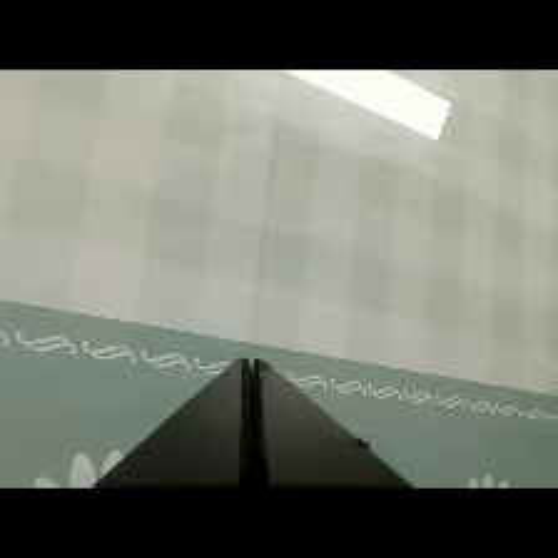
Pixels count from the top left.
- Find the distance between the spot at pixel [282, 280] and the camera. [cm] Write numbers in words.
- forty centimetres
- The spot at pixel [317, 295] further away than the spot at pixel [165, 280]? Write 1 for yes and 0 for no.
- 1
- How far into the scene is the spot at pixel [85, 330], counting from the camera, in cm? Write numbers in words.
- thirty-three centimetres
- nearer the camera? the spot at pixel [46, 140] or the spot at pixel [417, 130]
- the spot at pixel [46, 140]
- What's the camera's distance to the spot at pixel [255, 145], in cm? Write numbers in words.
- forty centimetres
